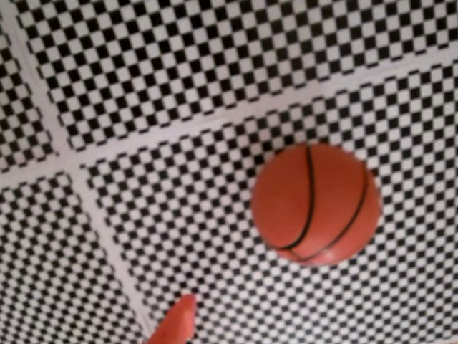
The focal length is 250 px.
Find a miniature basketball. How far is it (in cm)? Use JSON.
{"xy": [315, 204], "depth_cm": 10.2}
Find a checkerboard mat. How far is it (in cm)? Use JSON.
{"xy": [179, 86], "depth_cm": 13.2}
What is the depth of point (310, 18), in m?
0.12
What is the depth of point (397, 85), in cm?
13.3
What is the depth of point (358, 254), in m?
0.17
